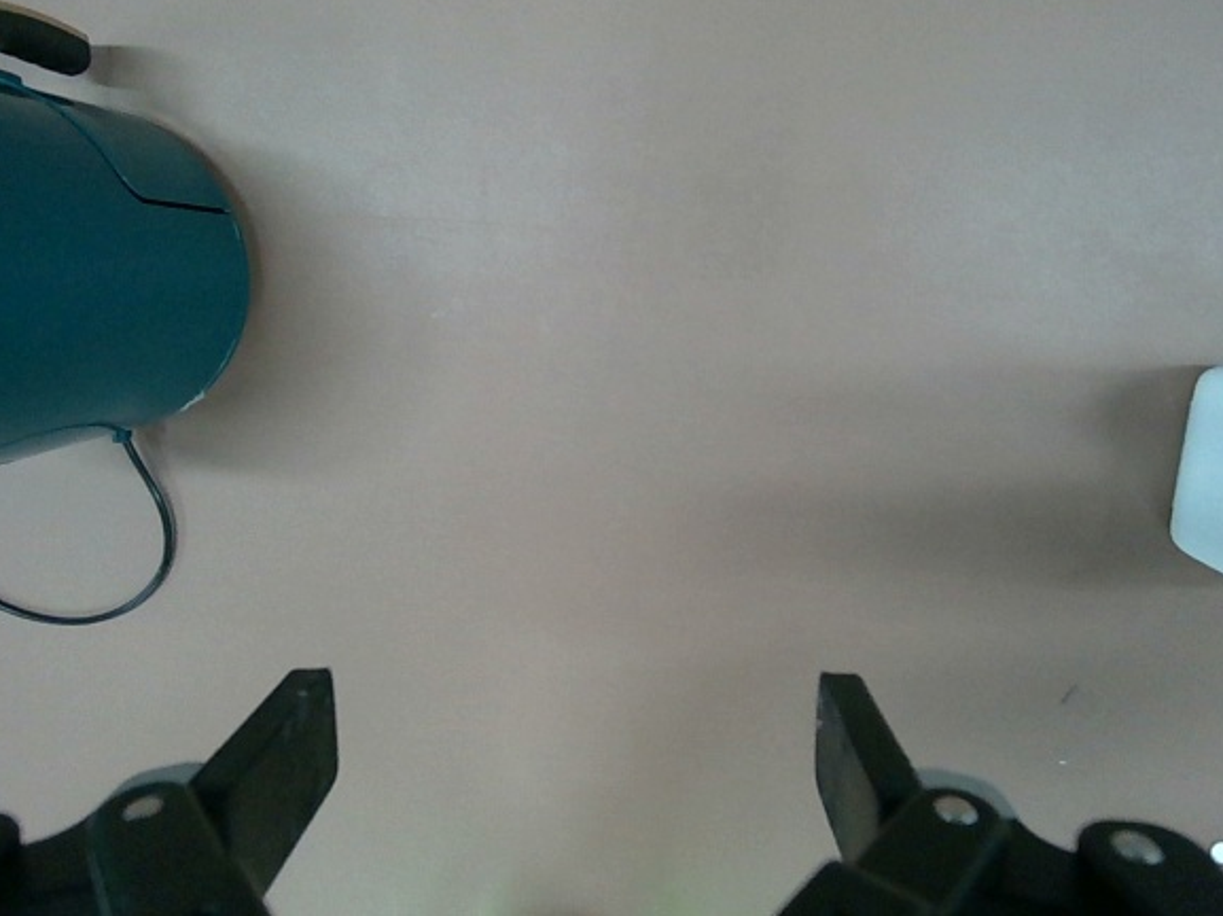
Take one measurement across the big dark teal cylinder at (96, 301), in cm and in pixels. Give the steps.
Actual size: about 20.2 cm
Edges: (96, 109), (96, 433)
Size in pixels = 433 - 109 = 324 px
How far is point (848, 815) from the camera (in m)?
0.136
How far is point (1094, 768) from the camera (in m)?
0.638
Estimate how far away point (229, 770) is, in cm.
12.1
